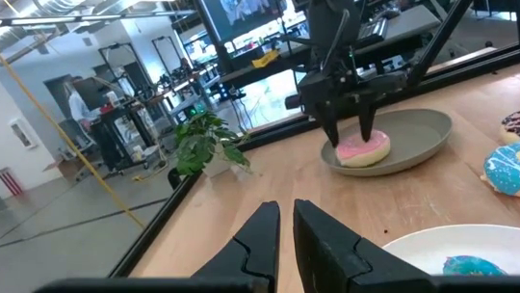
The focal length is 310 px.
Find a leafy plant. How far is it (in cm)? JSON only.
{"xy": [205, 132], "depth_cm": 66.8}
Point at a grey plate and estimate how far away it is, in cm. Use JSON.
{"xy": [417, 129], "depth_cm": 49.5}
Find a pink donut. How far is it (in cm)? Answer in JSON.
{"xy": [359, 153], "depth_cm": 45.7}
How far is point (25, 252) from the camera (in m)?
3.04
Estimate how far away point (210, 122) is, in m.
0.68
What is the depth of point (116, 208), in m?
3.07
